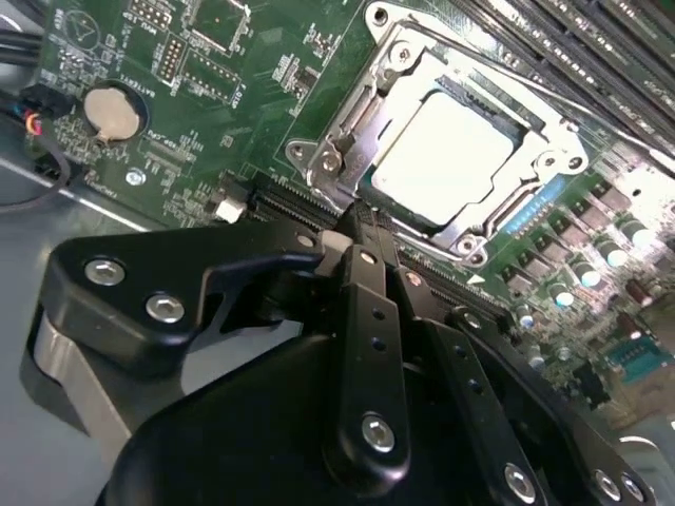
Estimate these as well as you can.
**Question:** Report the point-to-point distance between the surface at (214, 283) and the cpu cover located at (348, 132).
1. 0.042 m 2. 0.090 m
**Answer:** 2

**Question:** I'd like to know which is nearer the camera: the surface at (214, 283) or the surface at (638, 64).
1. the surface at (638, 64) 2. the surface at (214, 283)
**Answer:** 2

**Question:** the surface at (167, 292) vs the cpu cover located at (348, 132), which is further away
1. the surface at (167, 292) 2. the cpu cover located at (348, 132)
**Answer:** 2

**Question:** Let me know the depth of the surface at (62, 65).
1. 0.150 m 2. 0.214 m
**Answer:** 1

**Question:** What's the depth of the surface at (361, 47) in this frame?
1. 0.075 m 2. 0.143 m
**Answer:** 2

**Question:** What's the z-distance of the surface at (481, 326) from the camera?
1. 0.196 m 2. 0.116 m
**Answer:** 2

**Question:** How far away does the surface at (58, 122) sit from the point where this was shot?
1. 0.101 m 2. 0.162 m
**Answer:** 2

